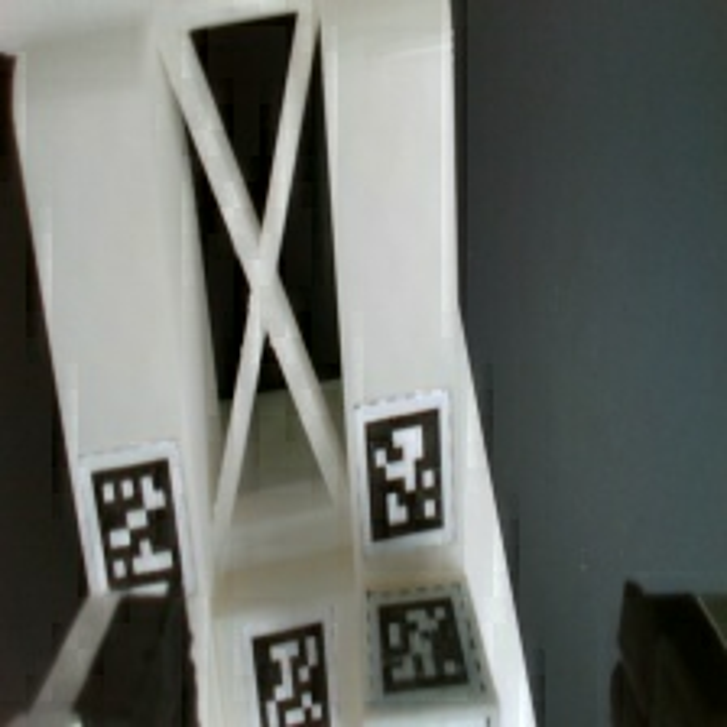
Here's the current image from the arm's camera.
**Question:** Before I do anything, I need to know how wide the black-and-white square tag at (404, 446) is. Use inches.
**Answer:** 0.9 inches.

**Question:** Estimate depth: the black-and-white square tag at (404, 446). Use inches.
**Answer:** 5.3 inches.

